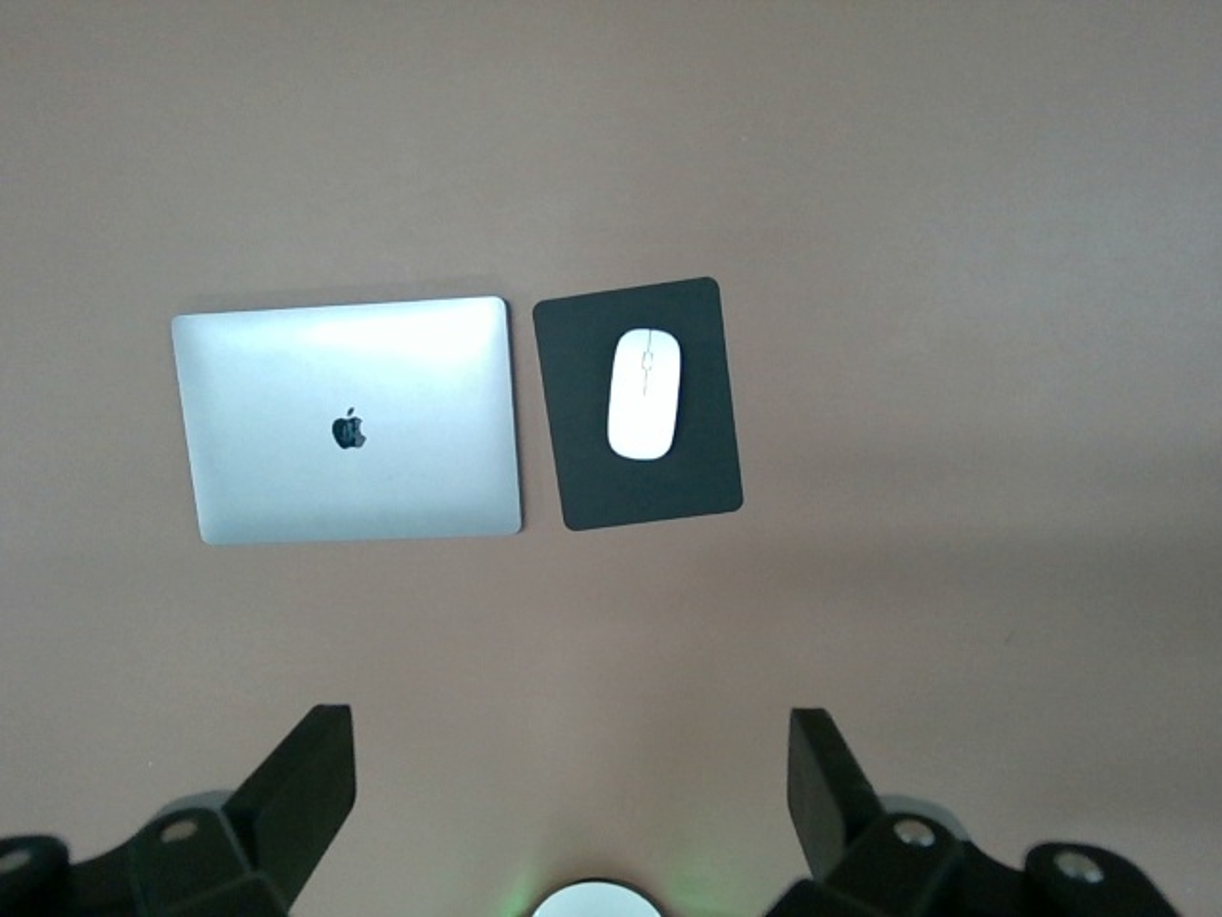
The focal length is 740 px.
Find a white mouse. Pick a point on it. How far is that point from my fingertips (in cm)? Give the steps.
Where the fingertips would meet: pixel (570, 746), depth: about 16.4 cm
White mouse: pixel (642, 411), depth: about 63.9 cm
Ahead = object depth - fingertip depth = 63.9 - 16.4 = 47.5 cm
Right of the fingertips: about 3.2 cm
Down from the fingertips: about -11.0 cm
Total distance = sqrt(ahead^2 + right^2 + down^2) = sqrt(47.5^2 + 3.2^2 + (-11.0)^2) = 48.9 cm
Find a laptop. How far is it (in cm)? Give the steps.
Location: (340, 421)
Edges: (186, 434), (512, 414)
Size in the image = sqrt((512 - 186)^2 + (434 - 414)^2) = 327 px
True size: about 30.4 cm
Distance = focal length * true size / size in the image = 740 * 30.4 / 327 = 68.8 cm
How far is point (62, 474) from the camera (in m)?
0.690
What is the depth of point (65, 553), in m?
0.702
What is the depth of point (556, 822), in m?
0.725
